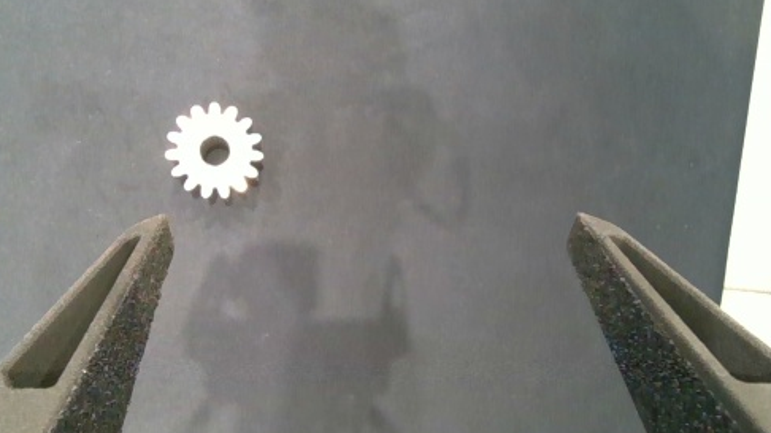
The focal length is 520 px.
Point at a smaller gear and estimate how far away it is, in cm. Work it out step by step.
Pixel: (214, 129)
Edges: (211, 194), (217, 104)
Apparent span = √((217 − 211)² + (194 − 104)²) = 90 px
Real span ≈ 4.7 cm
Distance = focal length × real span ÷ apparent span = 520 × 4.7 ÷ 90 = 27.2 cm
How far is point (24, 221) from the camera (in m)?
0.29
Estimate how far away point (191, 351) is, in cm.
30.2
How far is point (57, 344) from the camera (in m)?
0.09
